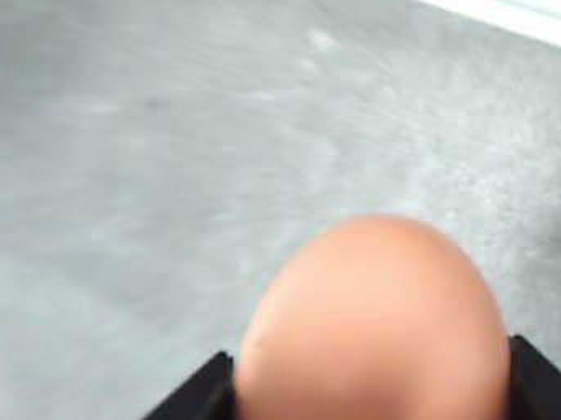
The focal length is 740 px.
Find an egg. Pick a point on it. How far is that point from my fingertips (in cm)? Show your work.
Where the fingertips would meet: at (372, 369), depth ≈ 12.3 cm
Egg: at (373, 373), depth ≈ 9.5 cm
Forward = object depth - fingertip depth = 9.5 - 12.3 = -2.8 cm
Right of the fingertips ≈ 0.0 cm
Down from the fingertips ≈ -0.6 cm
Straight-line distance = √(forward² + right² + down²) = √((-2.8)² + 0.0² + (-0.6)²) = 2.9 cm
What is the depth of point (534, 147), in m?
0.251
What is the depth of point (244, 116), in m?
0.277
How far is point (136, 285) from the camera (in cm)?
27.1
